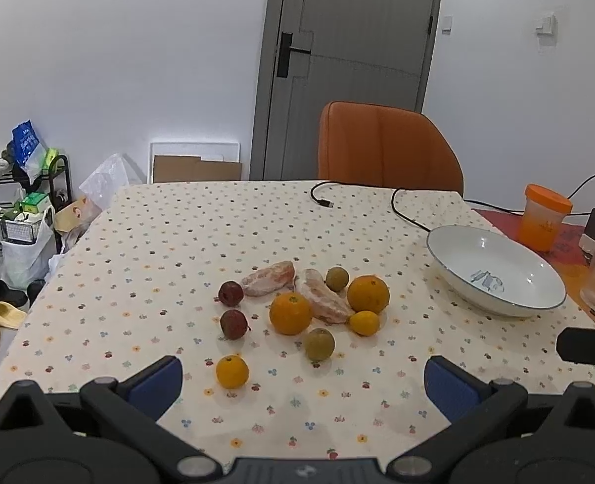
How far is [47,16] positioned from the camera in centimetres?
127.3

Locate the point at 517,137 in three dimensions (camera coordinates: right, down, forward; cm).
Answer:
(82.0, -41.1, 117.3)

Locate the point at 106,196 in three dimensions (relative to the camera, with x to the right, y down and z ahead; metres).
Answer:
(-0.909, -0.232, 1.586)

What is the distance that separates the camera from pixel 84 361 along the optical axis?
0.860ft

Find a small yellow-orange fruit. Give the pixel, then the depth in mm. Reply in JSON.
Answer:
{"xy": [363, 322], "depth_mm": 332}

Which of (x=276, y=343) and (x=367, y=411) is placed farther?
(x=276, y=343)

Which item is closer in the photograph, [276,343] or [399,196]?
[276,343]

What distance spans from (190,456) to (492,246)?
0.547 m

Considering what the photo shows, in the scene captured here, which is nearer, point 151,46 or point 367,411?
point 367,411

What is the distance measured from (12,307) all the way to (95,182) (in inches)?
27.33

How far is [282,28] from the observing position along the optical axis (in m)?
1.576

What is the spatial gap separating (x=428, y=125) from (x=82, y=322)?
3.089 ft

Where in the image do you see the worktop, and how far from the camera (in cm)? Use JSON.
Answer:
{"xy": [160, 248], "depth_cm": 44.2}

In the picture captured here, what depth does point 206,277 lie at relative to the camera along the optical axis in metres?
0.396

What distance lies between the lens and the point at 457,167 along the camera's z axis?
0.942m

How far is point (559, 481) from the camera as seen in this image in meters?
0.042

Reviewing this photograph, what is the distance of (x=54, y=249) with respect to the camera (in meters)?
1.518

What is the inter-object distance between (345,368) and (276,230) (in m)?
0.260

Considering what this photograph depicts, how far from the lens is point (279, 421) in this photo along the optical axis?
0.796ft
